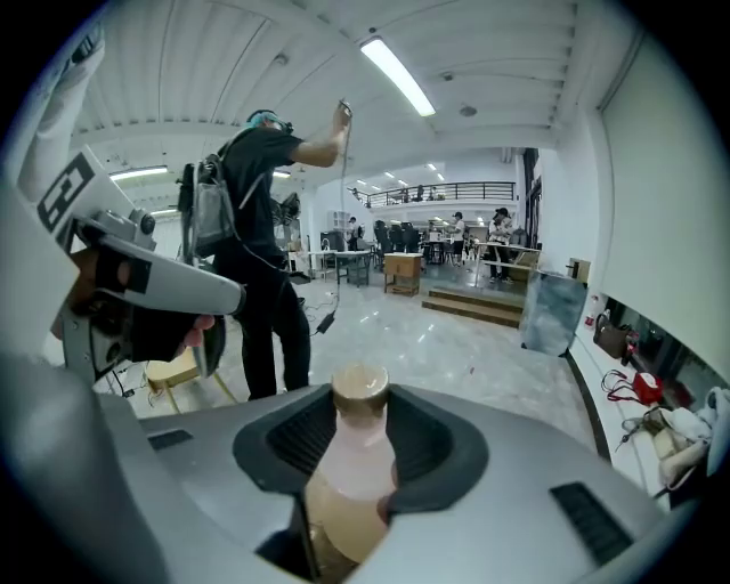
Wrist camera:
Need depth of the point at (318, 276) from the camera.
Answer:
Somewhere near 466.2cm.
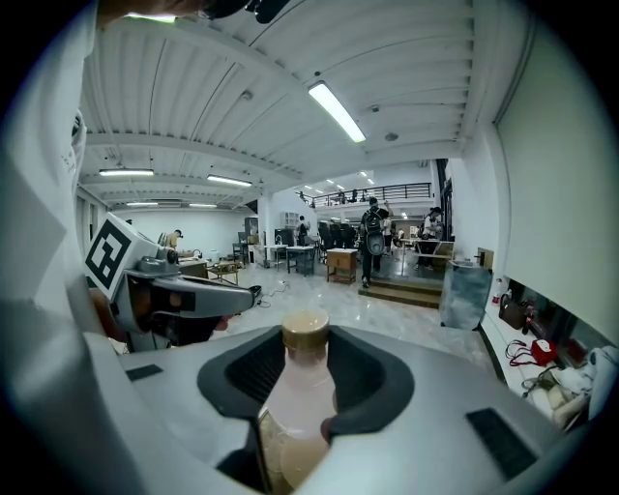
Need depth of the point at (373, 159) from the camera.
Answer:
Somewhere near 255.5cm.
